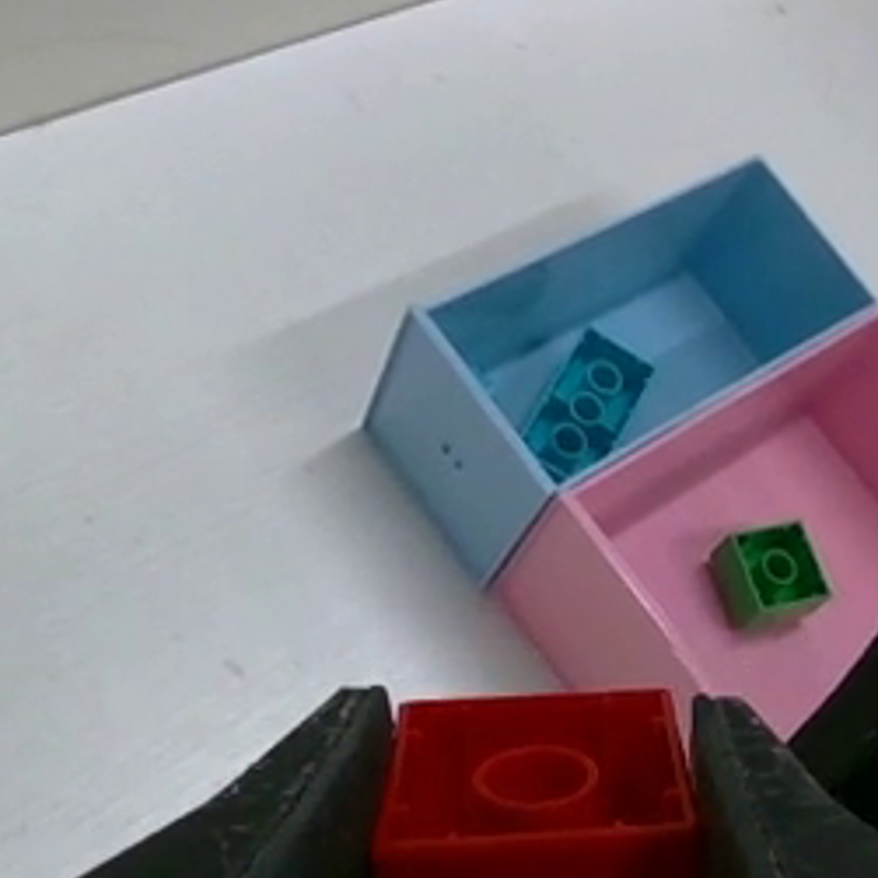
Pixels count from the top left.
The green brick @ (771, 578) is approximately 3.8 centimeters in width.
